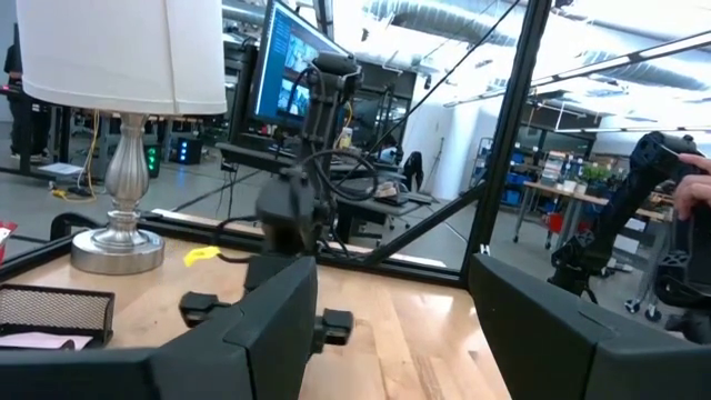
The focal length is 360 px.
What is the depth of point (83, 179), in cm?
355.9
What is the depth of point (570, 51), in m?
3.787
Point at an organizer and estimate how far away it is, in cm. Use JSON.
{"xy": [48, 310], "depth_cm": 36.7}
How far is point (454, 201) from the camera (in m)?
0.738
